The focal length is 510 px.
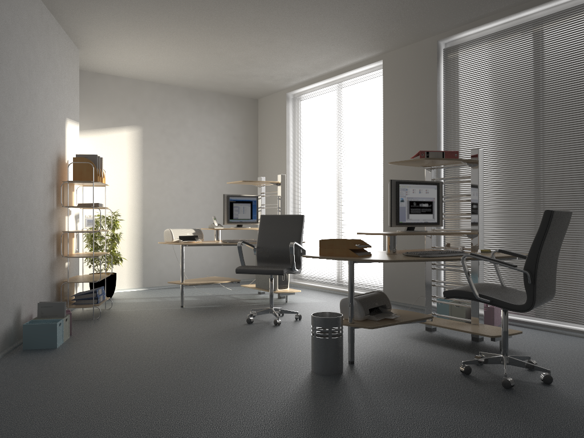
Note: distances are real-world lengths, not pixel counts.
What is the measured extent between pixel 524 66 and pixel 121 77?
5.14 meters

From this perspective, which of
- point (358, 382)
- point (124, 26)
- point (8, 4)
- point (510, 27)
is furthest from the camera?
point (124, 26)

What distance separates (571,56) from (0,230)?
4.85 meters

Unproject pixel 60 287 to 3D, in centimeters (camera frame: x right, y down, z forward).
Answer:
(-237, 70, 518)

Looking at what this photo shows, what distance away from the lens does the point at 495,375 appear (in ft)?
10.5

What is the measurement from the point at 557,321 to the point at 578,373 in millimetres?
1442

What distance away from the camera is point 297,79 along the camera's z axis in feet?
23.6

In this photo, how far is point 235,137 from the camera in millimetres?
8120

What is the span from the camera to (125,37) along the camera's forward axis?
5531 mm

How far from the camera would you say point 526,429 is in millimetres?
2383

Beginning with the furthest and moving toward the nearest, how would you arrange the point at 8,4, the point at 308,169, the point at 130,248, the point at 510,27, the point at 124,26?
1. the point at 308,169
2. the point at 130,248
3. the point at 124,26
4. the point at 510,27
5. the point at 8,4

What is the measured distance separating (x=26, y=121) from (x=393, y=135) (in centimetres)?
384

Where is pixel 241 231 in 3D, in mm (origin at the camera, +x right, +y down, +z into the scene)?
(-816, 198, 8176)

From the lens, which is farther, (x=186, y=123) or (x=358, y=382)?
(x=186, y=123)

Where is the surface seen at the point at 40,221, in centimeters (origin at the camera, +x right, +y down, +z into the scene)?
(-228, 2, 458)

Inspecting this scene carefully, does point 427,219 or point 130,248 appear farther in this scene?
point 130,248

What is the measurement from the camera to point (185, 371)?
330cm

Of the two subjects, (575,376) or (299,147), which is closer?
(575,376)

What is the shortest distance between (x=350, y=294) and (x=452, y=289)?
67 centimetres

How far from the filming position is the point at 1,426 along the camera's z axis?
95.7 inches

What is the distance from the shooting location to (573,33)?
14.4 feet

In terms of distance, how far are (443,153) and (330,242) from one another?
1.27m

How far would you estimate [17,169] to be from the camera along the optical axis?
4034 mm
